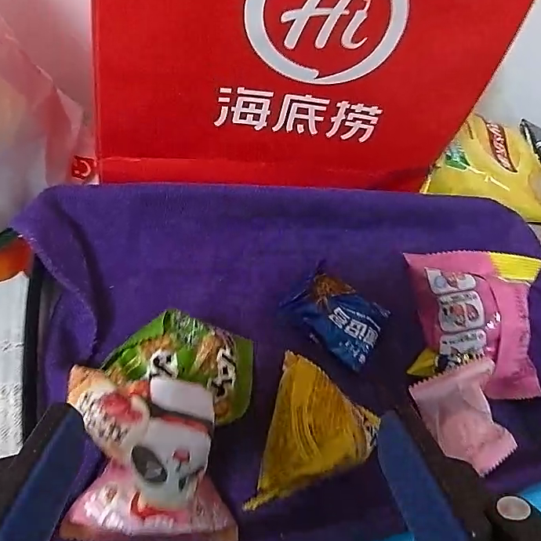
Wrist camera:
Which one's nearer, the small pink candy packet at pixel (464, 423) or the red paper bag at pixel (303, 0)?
red paper bag

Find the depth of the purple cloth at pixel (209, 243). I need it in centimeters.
29.7

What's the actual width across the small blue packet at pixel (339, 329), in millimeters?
54

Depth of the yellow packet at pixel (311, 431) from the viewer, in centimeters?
20.1

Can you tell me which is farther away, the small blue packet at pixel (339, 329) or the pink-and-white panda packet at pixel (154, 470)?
small blue packet

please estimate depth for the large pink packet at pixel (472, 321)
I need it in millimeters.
243

